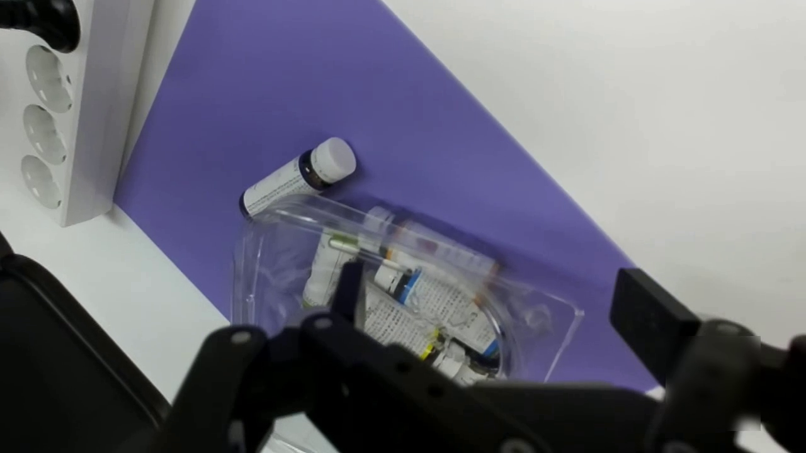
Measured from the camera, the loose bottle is 25.0 cm away.
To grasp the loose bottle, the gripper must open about 2.0 cm.
